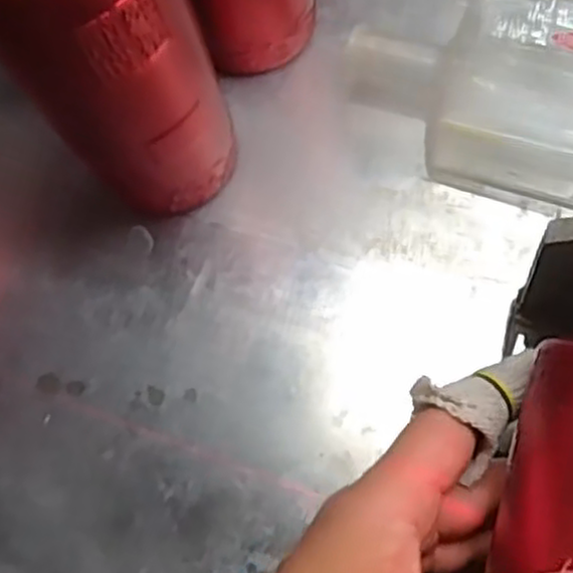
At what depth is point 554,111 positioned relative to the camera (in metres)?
0.342

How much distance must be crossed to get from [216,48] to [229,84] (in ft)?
0.093

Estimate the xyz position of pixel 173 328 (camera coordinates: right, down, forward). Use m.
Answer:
(-0.058, 0.021, 0.385)

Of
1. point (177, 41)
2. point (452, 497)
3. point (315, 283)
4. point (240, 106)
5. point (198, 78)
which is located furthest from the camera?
point (240, 106)

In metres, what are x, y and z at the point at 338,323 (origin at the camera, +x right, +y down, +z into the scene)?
(0.025, 0.018, 0.373)

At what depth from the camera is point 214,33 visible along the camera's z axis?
0.389 metres

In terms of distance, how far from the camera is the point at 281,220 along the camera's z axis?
0.399 m

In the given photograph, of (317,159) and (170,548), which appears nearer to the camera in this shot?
(170,548)

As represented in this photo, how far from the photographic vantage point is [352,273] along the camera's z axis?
15.00 inches

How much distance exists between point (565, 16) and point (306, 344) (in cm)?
20.2

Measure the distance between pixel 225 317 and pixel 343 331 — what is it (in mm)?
60

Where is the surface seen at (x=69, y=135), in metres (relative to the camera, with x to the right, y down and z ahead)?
(-0.097, -0.068, 0.336)

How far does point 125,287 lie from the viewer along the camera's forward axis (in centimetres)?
40.2

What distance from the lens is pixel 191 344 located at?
0.380m

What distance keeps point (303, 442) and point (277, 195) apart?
13.2cm

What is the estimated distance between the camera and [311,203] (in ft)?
1.316

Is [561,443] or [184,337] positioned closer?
[561,443]

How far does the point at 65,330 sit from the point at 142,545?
4.55 inches

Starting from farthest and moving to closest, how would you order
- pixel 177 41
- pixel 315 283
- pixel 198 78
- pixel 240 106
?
1. pixel 240 106
2. pixel 315 283
3. pixel 198 78
4. pixel 177 41

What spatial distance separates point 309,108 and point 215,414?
0.179 meters

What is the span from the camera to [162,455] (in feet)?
1.193

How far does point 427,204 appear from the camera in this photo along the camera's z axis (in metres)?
0.390
